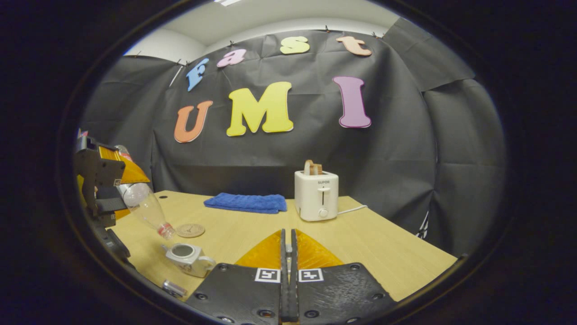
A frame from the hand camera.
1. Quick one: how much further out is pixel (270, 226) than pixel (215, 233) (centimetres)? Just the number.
7.1
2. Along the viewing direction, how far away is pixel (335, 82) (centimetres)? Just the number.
57.7
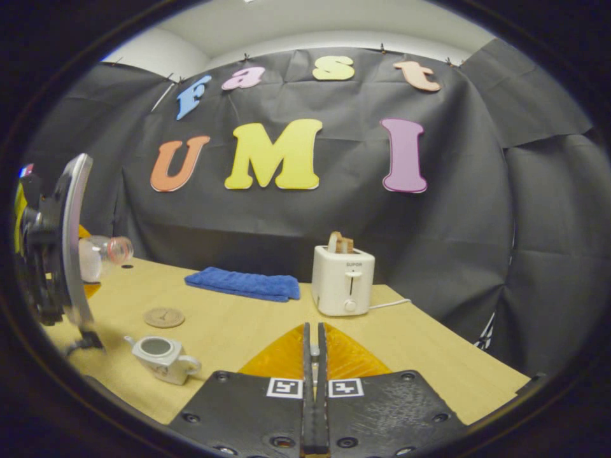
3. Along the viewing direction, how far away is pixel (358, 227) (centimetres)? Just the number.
67.8
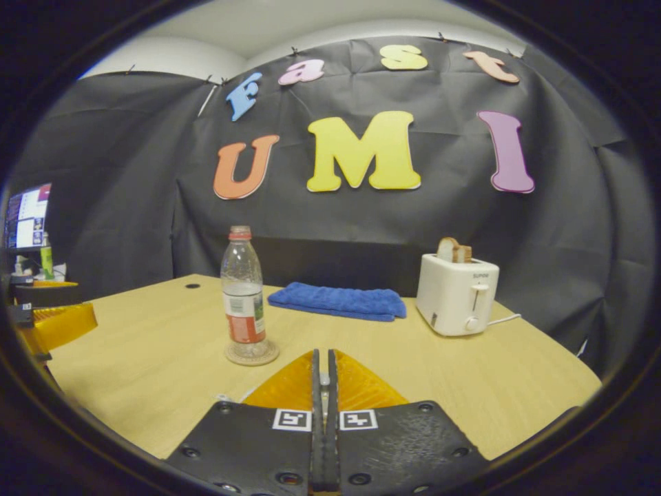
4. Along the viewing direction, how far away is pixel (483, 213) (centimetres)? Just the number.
54.7
